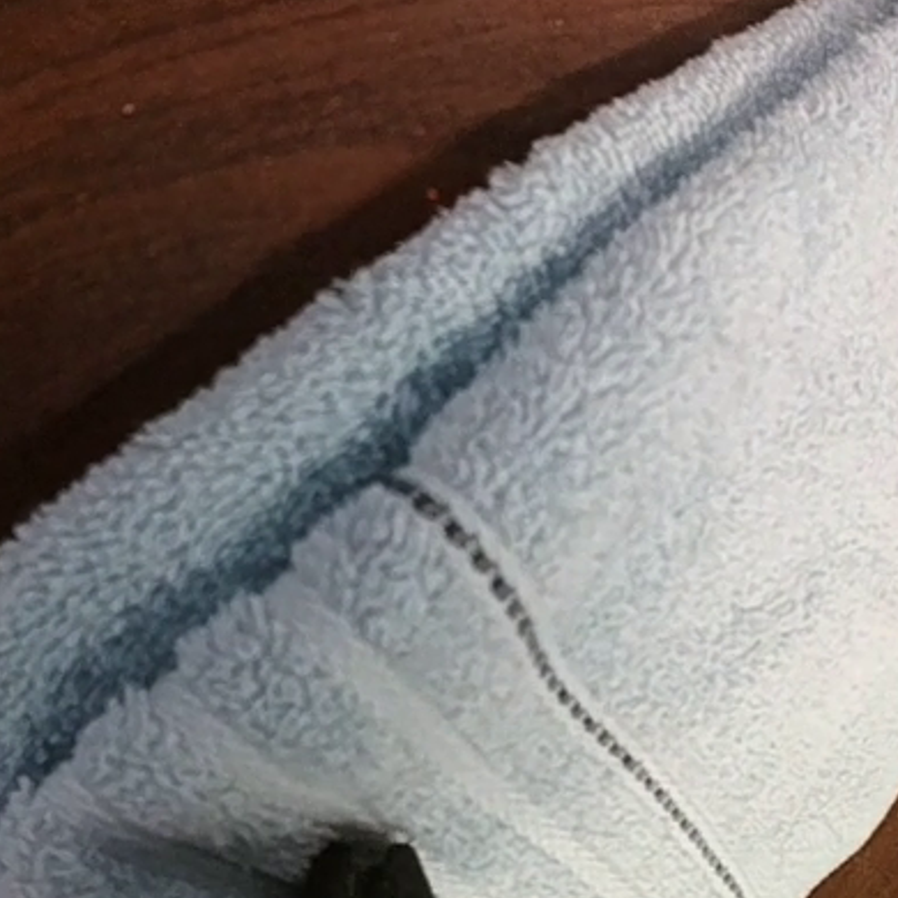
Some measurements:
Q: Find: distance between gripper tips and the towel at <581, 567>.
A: roughly 50 mm
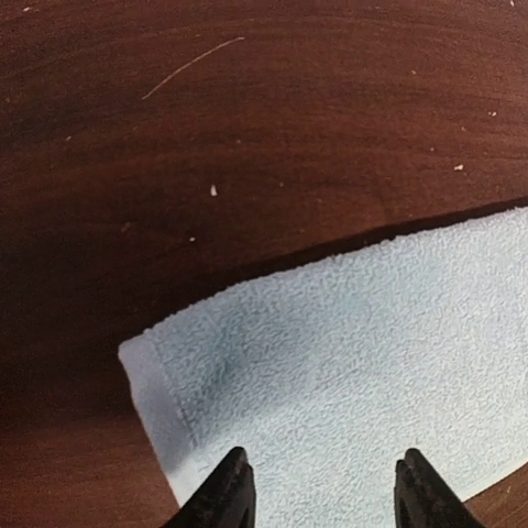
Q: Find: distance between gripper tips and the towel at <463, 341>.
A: roughly 107 mm
